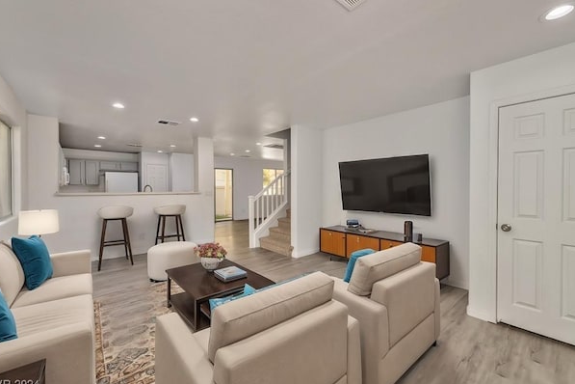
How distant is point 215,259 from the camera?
2717 millimetres

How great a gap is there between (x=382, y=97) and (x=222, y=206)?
25.1 ft

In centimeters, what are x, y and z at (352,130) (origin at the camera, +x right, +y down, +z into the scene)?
(115, -109, 472)

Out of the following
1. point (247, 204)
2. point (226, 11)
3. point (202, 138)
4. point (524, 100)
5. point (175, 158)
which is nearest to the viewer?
point (226, 11)

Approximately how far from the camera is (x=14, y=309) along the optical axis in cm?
190

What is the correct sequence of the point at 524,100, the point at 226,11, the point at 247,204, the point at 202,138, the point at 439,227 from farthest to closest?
1. the point at 247,204
2. the point at 202,138
3. the point at 439,227
4. the point at 524,100
5. the point at 226,11

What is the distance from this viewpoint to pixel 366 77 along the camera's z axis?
274cm

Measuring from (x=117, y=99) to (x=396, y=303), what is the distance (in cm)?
380

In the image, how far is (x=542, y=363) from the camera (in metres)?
1.92

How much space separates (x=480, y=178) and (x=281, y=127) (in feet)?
10.7

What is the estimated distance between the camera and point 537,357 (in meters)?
1.99

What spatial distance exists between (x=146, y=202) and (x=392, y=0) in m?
5.19

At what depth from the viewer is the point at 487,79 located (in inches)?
98.5

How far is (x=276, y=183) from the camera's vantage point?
6018 millimetres

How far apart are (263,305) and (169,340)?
518 millimetres

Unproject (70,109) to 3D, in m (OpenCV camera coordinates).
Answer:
(-3.03, -1.15, 3.82)

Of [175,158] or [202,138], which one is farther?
[175,158]

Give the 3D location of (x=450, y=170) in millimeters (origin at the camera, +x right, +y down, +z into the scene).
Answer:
(2163, -289, 3504)

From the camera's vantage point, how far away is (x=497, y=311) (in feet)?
8.15

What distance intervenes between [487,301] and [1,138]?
214 inches

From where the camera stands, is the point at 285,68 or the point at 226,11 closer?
the point at 226,11

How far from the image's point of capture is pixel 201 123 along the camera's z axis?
4577 mm
